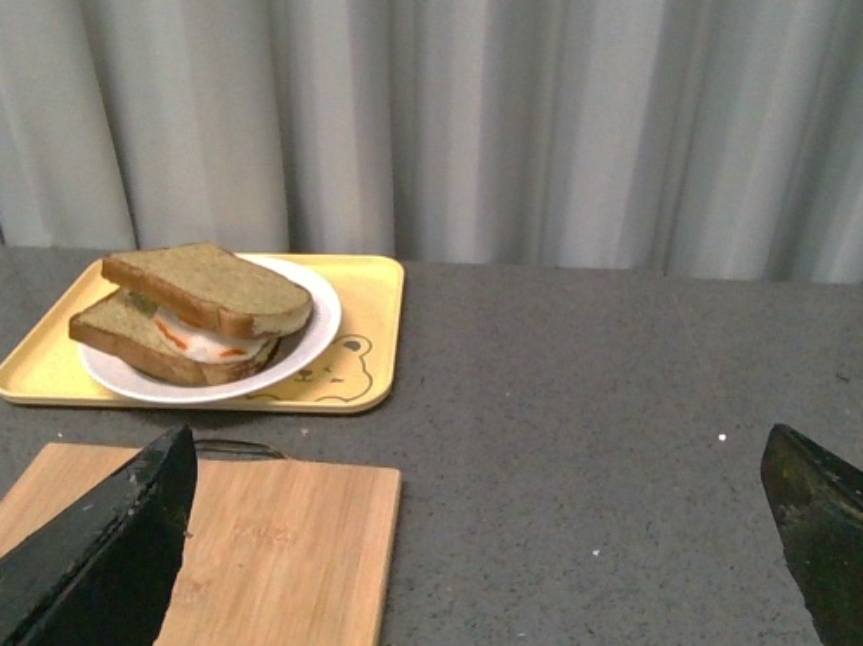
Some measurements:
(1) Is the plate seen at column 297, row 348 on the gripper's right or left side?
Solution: Left.
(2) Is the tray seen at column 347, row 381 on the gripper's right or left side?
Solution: Left.
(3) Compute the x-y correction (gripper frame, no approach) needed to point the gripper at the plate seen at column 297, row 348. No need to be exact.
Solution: Left: 0.10 metres / down: 0.24 metres.
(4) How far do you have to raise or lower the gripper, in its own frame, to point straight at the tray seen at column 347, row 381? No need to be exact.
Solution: Down: 0.27 metres.
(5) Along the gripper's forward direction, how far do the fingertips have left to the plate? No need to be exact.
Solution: 0.36 metres.
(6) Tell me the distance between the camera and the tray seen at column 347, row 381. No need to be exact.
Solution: 0.54 metres.
